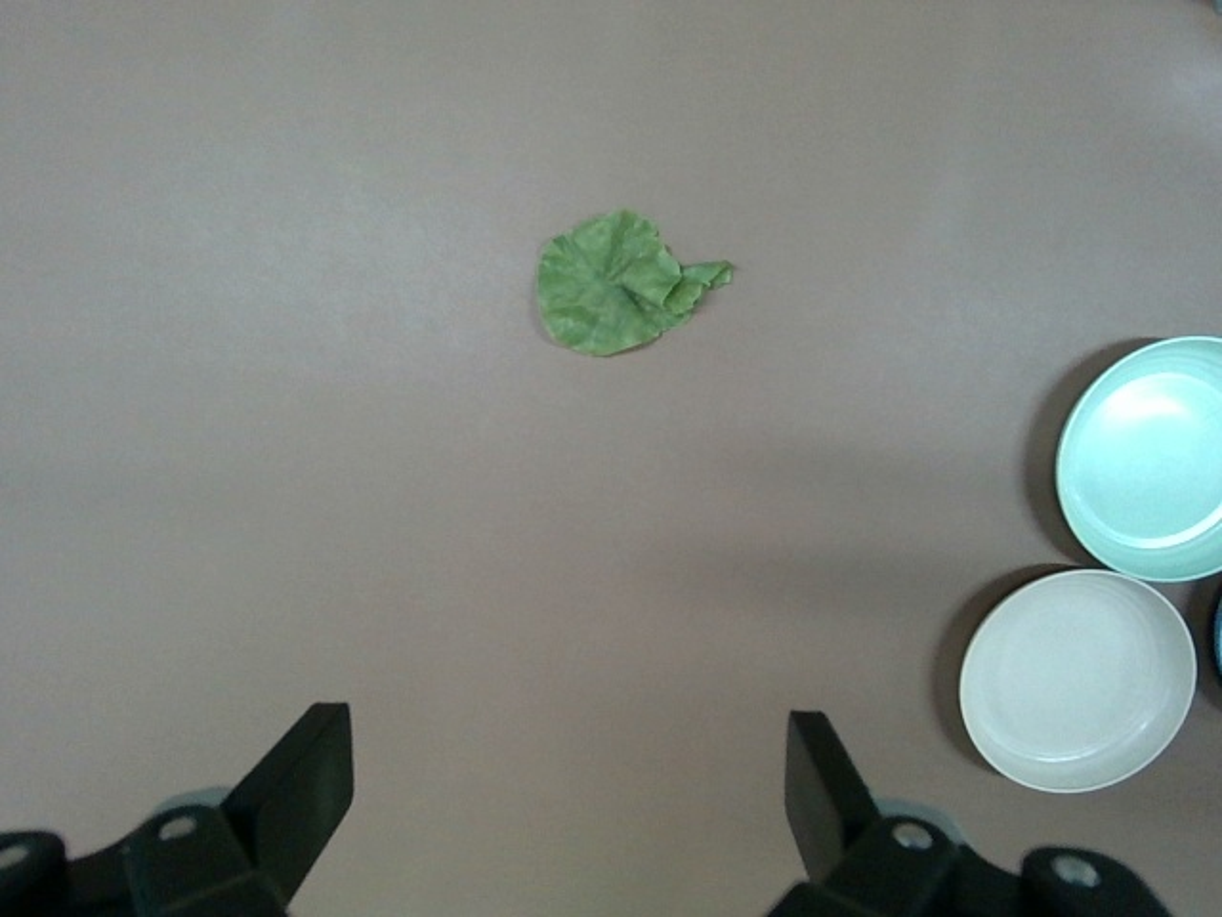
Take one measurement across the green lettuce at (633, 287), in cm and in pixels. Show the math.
Actual size ≈ 10.3 cm
Edge pixels: (596, 217), (659, 335)
Size in the image = √((659 - 596)² + (335 - 217)²) = 134 px
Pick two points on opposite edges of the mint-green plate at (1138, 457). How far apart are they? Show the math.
Actual size ≈ 18.5 cm
Edge pixels: (1138, 350), (1138, 577)
Size in the image = 577 - 350 = 227 px
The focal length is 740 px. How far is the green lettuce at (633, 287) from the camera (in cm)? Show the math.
Depth = focal length · actual size / size in the image = 740 · 10.3 / 134 = 56.9 cm
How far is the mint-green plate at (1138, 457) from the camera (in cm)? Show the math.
Depth = focal length · actual size / size in the image = 740 · 18.5 / 227 = 60.3 cm
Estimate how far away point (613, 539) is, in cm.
61.5
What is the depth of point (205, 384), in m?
0.594
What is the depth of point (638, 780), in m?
0.648
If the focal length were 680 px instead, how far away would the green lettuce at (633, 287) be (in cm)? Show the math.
Depth = focal length · actual size / size in the image = 680 · 10.3 / 134 = 52.3 cm
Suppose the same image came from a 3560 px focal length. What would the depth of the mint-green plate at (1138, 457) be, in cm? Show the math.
Depth = focal length · actual size / size in the image = 3560 · 18.5 / 227 = 290.1 cm
